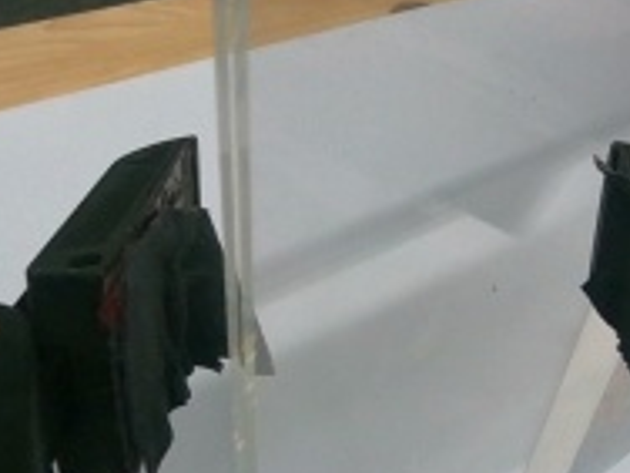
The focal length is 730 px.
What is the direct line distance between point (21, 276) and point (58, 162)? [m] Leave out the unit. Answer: 0.065
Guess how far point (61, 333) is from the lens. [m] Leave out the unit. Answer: 0.072
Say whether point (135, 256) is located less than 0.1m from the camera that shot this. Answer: Yep.
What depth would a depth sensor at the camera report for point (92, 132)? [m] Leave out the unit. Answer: 0.348
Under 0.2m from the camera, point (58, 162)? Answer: Nope.
